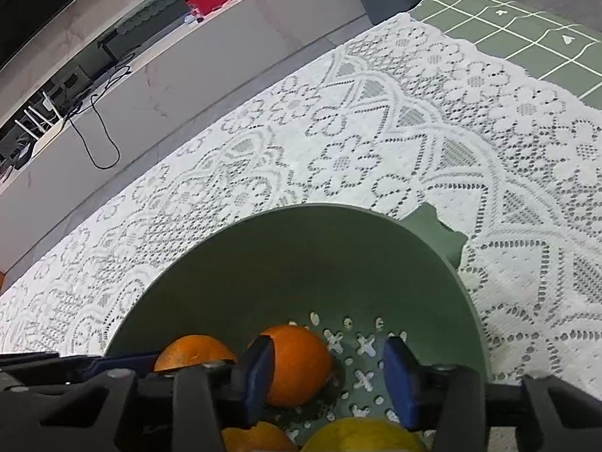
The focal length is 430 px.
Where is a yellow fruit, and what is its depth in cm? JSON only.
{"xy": [347, 434], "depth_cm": 15.9}
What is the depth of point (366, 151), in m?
0.35
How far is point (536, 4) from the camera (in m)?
1.16
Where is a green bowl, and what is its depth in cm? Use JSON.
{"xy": [353, 275], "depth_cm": 22.4}
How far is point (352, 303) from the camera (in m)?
0.24
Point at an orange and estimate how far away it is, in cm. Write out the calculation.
Position in the image: (302, 359)
Opposite edges: (295, 325), (300, 405)
Apparent size = sqrt((300 - 295)^2 + (405 - 325)^2) = 80 px
True size: about 4.3 cm
Depth = focal length * true size / apparent size = 430 * 4.3 / 80 = 23.1 cm
